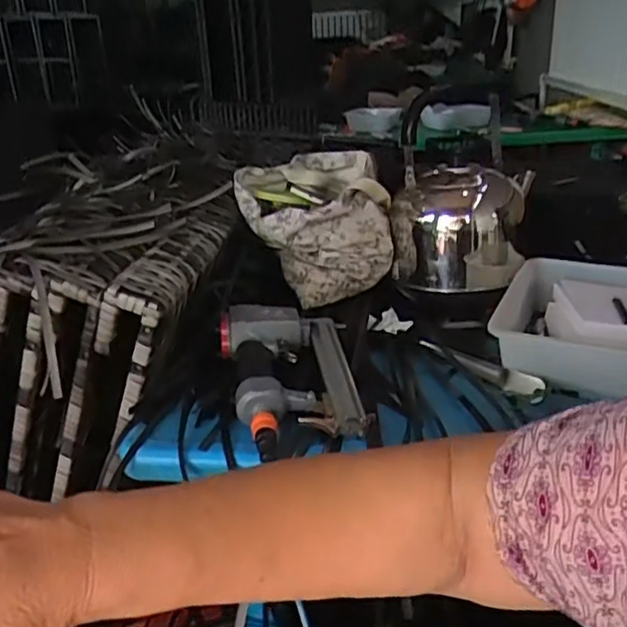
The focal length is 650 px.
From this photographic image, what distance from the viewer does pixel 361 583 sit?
34.4 cm

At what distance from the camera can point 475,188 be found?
91.3 centimetres

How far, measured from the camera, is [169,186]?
3.394 feet

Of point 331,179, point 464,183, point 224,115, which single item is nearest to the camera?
point 464,183

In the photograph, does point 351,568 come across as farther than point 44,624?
Yes

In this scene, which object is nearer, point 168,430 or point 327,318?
point 168,430

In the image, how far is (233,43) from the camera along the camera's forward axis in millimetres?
2644

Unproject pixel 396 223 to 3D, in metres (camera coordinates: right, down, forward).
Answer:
(0.125, -0.134, 0.967)

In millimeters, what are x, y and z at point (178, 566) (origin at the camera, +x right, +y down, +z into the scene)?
(-61, 115, 293)

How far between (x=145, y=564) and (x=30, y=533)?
0.167ft

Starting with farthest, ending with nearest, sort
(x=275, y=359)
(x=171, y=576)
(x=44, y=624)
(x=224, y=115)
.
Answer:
(x=224, y=115) > (x=275, y=359) > (x=171, y=576) > (x=44, y=624)

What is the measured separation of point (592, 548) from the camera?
282mm

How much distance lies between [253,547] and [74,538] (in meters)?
0.08

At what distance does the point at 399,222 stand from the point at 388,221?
0.70 inches

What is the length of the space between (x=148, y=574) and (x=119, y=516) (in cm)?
2.9

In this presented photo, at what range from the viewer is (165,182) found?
1.03 metres

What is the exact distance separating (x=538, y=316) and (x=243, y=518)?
2.353 ft

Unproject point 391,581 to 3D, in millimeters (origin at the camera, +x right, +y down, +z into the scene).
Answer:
(43, 146, 351)

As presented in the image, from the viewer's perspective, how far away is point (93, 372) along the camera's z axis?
73.4 centimetres

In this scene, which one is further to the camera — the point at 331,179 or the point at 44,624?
the point at 331,179

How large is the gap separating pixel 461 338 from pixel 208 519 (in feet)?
1.94

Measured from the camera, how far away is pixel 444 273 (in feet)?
3.63

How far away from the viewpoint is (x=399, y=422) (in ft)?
2.35
